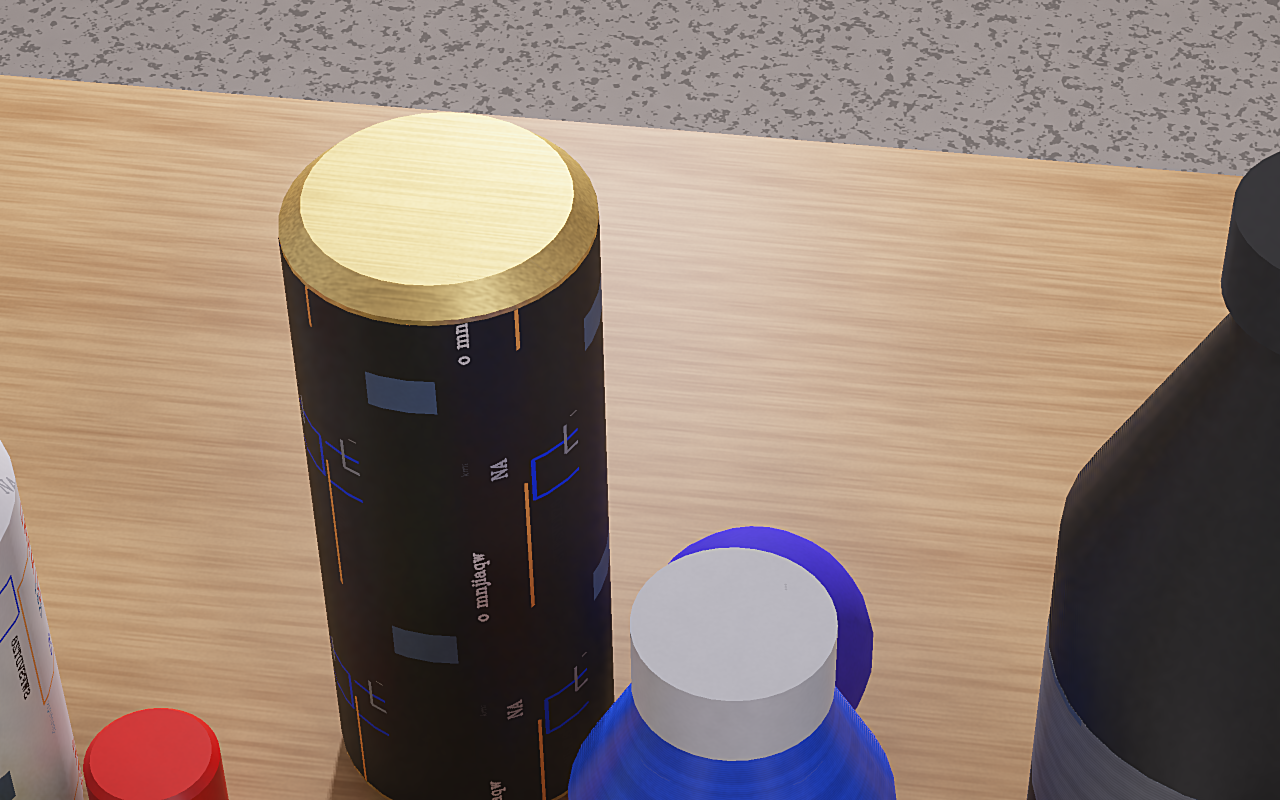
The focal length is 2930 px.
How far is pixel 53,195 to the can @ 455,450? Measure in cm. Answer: 24.5
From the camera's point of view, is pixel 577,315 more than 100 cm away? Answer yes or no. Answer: no
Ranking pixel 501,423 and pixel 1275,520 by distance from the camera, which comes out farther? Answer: pixel 501,423
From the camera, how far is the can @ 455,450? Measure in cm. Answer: 48.5
